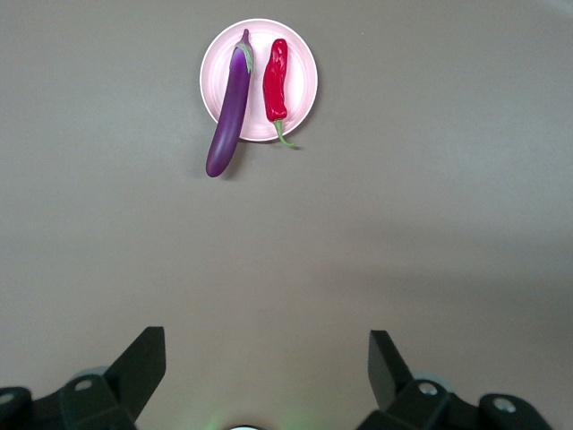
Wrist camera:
Is point x=114, y=107 out past 800 millimetres from the camera? Write 1 for yes and 0 for no.
0
Roughly how far is the pink plate at x=300, y=72 from point x=114, y=107 in the actual scene? Don't use digits.
Three hundred thirty-six millimetres
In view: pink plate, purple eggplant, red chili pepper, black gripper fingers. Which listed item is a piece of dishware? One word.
Plate
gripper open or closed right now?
Open, fingers wide apart
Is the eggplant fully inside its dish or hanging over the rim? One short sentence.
It's hanging over the rim.
More than 900 millimetres between the camera and the pink plate at x=300, y=72? Write 1 for yes and 0 for no.
0
What's the depth to point x=100, y=98? Don't use digits.
Six hundred twelve millimetres
